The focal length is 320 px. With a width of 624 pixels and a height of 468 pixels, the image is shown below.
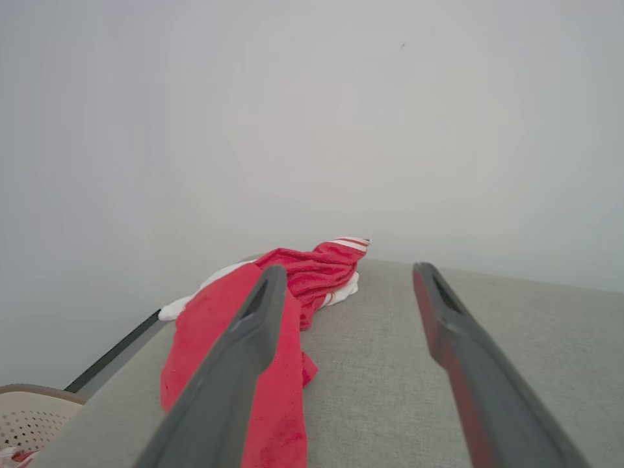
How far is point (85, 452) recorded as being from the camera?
0.838ft

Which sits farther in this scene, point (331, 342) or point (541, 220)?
point (541, 220)

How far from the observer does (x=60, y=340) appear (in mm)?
718

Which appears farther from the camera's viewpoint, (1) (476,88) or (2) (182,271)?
(2) (182,271)

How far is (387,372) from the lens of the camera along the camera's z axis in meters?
0.29

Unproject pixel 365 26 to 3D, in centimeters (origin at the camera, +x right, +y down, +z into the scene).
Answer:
(8.9, -34.9, 51.7)

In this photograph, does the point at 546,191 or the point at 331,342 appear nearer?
the point at 331,342

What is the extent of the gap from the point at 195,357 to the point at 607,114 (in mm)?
695

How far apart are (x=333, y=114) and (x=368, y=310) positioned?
0.38 m

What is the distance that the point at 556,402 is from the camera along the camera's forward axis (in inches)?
9.84

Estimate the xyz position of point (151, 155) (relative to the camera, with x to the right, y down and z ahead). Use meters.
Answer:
(-0.356, -0.175, 0.750)

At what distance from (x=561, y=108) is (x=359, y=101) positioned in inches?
13.64

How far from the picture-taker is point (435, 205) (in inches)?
23.92

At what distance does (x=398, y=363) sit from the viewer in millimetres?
304

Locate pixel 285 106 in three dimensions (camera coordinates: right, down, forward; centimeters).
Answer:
(-5.1, -24.3, 61.2)

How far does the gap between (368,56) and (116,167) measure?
60.5 cm

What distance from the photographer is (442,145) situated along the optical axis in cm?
55.9

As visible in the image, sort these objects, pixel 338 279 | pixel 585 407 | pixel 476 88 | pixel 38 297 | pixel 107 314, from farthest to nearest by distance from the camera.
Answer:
pixel 107 314, pixel 38 297, pixel 476 88, pixel 338 279, pixel 585 407

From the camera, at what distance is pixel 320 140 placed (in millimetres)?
618

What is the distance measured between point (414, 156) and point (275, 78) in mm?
297

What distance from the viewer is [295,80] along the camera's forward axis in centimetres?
58.8

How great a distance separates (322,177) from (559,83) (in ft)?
1.47

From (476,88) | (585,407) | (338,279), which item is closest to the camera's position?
(585,407)
